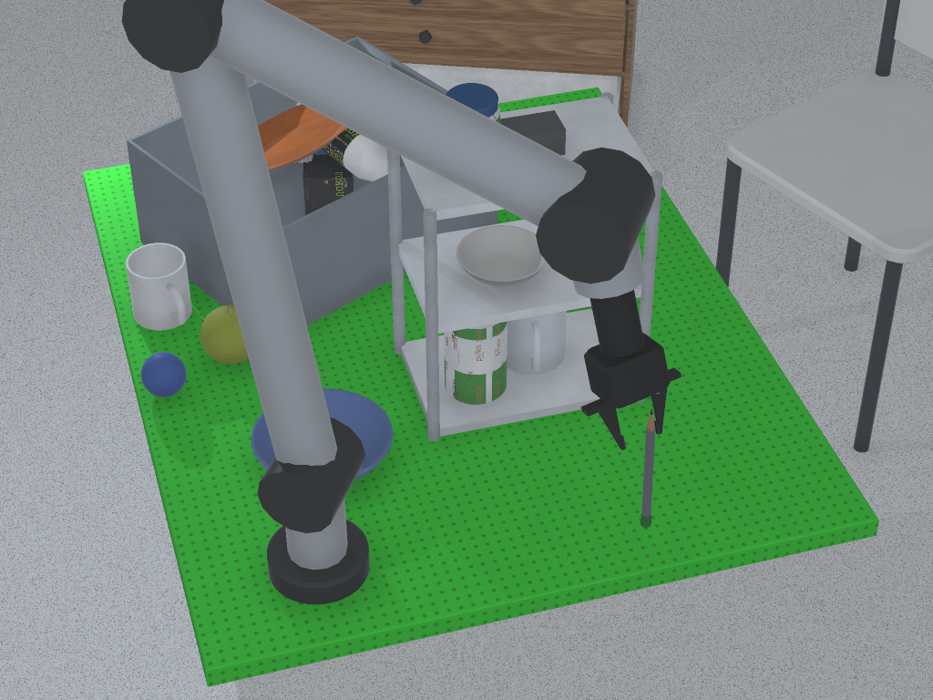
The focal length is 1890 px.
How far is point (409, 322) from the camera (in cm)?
249.6
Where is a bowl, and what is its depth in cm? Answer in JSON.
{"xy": [500, 255], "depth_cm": 230.7}
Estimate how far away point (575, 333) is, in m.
2.46
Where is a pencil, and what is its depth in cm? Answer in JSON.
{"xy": [648, 473], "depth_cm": 188.0}
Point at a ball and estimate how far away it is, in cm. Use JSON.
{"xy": [163, 374], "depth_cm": 234.5}
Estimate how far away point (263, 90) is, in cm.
264.4
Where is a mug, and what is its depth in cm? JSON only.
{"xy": [158, 286], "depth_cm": 243.8}
